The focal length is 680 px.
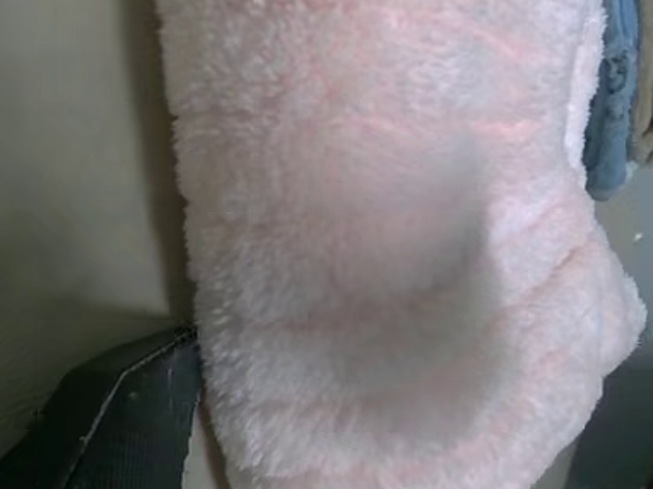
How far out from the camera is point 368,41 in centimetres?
8.3

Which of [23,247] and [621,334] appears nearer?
[23,247]

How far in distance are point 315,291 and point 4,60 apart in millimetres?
45

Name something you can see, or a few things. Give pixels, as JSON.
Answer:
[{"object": "pale blue cloth", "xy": [609, 70]}]

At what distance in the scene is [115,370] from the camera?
7.4 cm

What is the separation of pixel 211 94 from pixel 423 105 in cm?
2.7

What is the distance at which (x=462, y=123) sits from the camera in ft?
0.31

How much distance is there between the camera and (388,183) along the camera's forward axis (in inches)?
3.43

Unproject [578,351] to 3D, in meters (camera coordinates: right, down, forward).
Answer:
(0.047, 0.020, 0.121)

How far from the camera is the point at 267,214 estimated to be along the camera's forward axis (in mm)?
86

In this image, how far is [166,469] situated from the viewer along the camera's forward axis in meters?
0.08

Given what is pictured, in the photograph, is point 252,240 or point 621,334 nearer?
point 252,240

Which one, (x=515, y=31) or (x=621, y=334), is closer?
(x=515, y=31)

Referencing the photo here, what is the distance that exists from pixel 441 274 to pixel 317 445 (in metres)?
0.03

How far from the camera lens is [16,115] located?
0.08m

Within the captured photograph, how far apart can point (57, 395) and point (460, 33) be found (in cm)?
6.7

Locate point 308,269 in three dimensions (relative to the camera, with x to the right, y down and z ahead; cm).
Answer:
(-0.2, 0.3, 8.7)

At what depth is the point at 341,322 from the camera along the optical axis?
9.0cm
